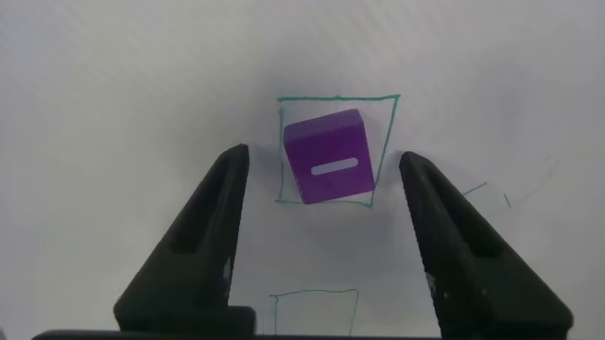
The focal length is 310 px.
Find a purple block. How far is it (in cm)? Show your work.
Location: (324, 140)
Opposite edges: (320, 117), (337, 198)
Apparent span = √((337 - 320)² + (198 - 117)²) = 83 px
Physical span ≈ 3.2 cm
Depth = focal length × physical span / apparent span = 310 × 3.2 / 83 = 12.0 cm
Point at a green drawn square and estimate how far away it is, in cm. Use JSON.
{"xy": [337, 98], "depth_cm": 11.9}
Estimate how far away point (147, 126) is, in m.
0.124
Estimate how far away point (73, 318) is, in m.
0.187
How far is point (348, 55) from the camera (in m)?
0.111
